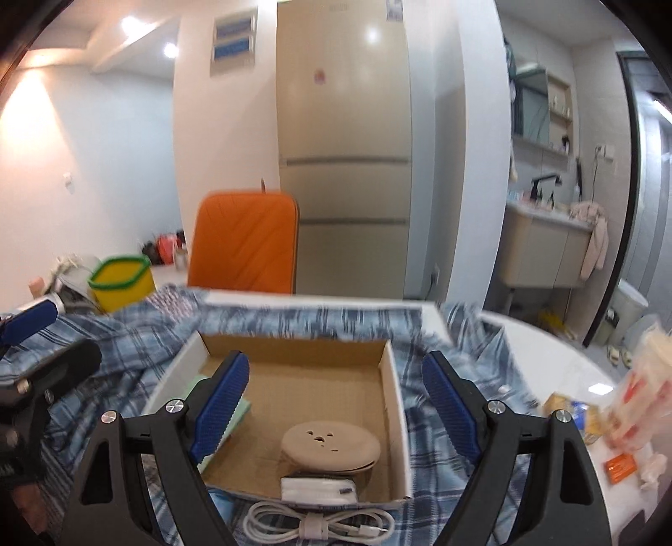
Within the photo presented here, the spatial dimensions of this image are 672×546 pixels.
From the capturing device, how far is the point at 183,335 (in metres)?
0.344

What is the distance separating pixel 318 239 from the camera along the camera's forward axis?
1.051 metres

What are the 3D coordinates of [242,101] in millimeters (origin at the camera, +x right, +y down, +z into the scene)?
(-562, -1095, 1194)

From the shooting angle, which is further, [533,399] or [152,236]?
[152,236]

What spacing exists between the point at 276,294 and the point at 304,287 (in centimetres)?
68.7

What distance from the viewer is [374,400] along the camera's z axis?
0.257 metres

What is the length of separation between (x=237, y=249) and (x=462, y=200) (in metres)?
0.939

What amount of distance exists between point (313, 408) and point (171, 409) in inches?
8.15

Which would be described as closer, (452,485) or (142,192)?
(452,485)

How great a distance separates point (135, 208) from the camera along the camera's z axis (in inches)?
85.54

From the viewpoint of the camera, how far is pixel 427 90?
1.117 meters

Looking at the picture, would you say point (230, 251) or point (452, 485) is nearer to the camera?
point (452, 485)

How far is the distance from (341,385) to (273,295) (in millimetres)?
251

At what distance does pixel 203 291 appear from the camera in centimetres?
47.2

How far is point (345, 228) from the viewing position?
102.0cm

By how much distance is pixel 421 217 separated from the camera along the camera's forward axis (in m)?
1.497

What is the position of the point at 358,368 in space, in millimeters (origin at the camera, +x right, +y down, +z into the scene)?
(27, 102, 300)

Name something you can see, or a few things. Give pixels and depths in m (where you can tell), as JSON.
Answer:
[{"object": "coiled white cable", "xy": [314, 525]}, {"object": "beige round disc", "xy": [329, 447], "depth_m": 0.168}, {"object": "blue plaid cloth", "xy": [125, 336], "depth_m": 0.274}, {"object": "white table", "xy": [558, 370]}, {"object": "orange chair", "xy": [245, 243], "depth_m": 0.519}, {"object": "white pouch", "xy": [319, 489], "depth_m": 0.123}]
